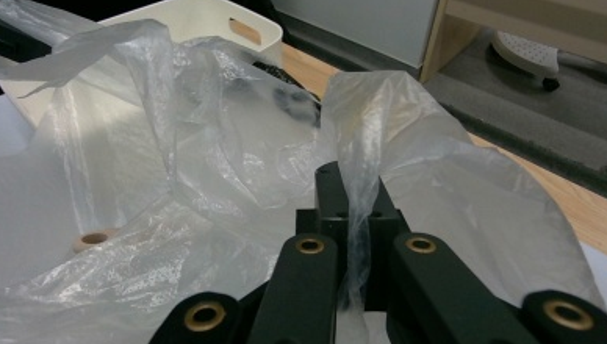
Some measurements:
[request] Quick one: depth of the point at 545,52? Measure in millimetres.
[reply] about 1495 millimetres
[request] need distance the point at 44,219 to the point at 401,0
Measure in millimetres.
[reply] about 1432 millimetres
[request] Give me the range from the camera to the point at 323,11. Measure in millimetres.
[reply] about 1662 millimetres
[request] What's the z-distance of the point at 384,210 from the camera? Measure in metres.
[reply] about 0.084 metres
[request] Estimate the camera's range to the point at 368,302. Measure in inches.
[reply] about 3.2 inches
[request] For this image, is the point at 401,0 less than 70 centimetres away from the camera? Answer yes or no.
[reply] no
